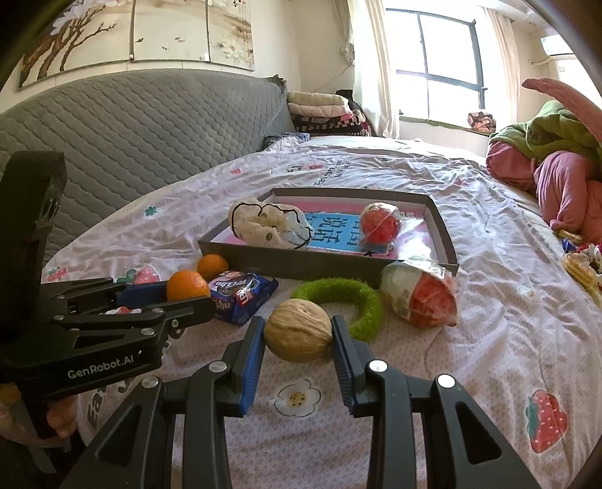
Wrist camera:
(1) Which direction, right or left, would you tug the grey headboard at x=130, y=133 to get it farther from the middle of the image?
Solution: left
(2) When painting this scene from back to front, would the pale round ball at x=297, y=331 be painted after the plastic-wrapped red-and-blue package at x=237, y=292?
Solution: yes
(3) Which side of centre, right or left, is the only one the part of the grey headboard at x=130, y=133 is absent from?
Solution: right
